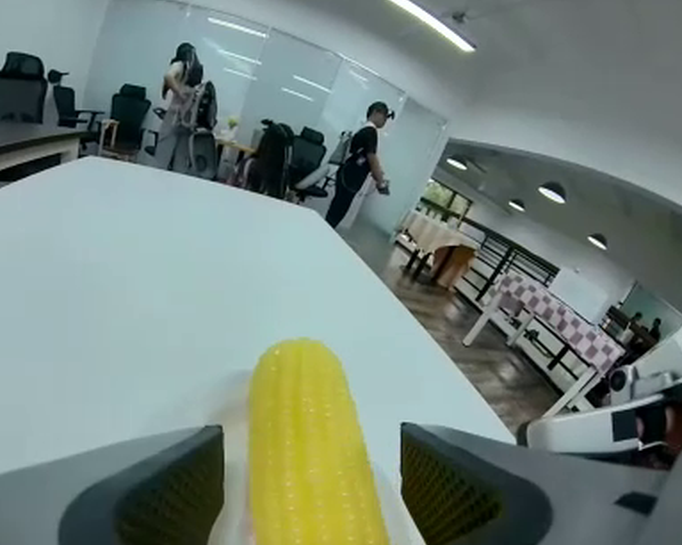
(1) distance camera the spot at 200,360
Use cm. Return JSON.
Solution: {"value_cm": 15.7}
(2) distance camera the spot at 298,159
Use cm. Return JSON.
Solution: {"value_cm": 340.2}
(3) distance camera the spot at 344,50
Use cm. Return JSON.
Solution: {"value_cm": 328.1}
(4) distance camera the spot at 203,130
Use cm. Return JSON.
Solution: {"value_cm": 207.9}
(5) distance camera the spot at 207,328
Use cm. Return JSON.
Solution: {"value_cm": 18.8}
